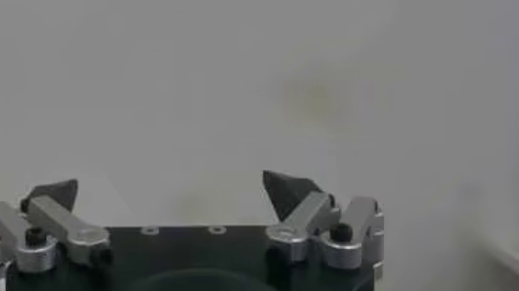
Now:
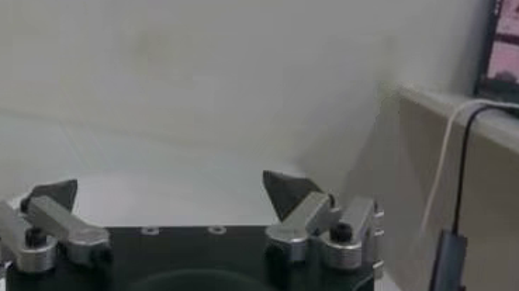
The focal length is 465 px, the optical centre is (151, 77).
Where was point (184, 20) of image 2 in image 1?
[218, 181]
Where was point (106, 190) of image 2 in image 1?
out of view
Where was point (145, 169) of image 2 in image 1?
out of view
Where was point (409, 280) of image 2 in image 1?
out of view
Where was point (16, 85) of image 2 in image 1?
hidden
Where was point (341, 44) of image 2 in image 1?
[404, 195]
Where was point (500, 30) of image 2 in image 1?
out of view
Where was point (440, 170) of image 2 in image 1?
out of view
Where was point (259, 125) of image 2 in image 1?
out of view
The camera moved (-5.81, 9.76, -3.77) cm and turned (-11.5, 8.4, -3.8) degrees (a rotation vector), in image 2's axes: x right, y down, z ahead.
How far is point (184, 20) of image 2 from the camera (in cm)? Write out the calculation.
In image 1: (218, 181)
Lens distortion: small
Corrected for the turn = (218, 181) rotated by (11.5, -8.4, 3.8) degrees = (145, 87)
Disparity in y = 87 - 20 = 67 px
Pixels from centre = 87 - 77 = 10 px
Depth = (focal length * move down - pixels from centre * move ahead) / disparity = (465 * 9.76 - 10 * (-3.77)) / 67 = (4538.4 - (-37.7)) / 67 = 4576.1 / 67 = 68.3 cm
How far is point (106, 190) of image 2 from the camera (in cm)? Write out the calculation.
In image 1: out of view, so can't triangulate
Depth by eye ~ 48.5 cm
